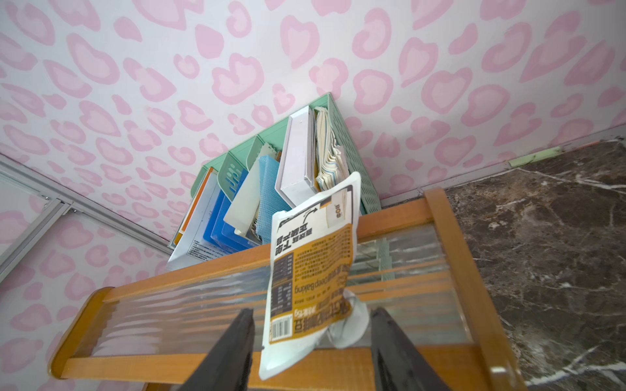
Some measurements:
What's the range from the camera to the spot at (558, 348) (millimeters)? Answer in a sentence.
From where the picture was taken, the spot at (558, 348) is about 279mm away.
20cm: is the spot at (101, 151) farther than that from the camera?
yep
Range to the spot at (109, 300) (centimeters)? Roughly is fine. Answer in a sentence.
The spot at (109, 300) is at a depth of 33cm.
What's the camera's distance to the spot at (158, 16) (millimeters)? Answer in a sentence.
The distance between the lens and the spot at (158, 16) is 315mm.
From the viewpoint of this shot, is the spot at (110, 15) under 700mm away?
yep
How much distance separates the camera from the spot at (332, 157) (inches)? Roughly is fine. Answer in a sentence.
Seen from the camera, the spot at (332, 157) lies at a depth of 11in.
